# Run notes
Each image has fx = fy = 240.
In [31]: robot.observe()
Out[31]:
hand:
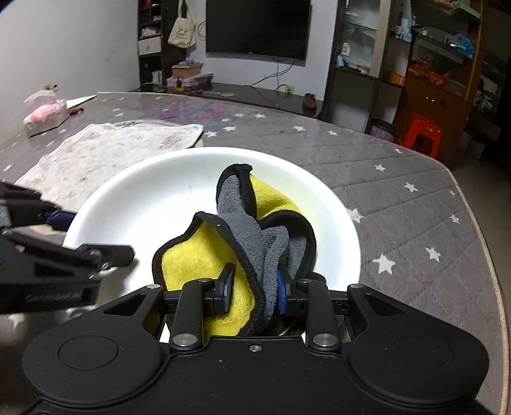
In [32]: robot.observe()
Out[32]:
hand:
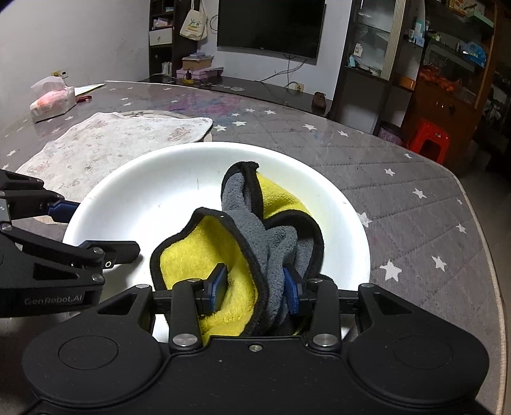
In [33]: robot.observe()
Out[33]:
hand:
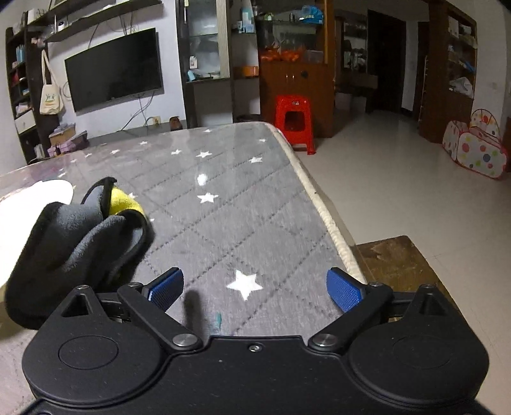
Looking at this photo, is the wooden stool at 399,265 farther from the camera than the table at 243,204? Yes.
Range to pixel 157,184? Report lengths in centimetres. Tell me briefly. About 29.4 cm.
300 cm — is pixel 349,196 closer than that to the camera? Yes.
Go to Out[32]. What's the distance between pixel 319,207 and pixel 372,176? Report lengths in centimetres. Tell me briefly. I get 16.6 cm.
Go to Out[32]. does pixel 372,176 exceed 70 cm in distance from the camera No.
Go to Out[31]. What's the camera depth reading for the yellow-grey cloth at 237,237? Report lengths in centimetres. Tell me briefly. Looks like 12.1 cm.
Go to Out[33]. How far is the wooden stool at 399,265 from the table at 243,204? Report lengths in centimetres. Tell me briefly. About 43.0 cm.
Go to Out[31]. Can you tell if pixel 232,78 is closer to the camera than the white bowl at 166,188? No.
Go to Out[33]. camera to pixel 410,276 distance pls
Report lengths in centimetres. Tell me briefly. Depth: 43.9 cm.
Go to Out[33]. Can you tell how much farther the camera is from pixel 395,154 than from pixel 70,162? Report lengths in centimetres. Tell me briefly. 168.1 cm, approximately.
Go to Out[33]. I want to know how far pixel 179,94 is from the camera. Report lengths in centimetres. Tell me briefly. That's 197.5 cm.
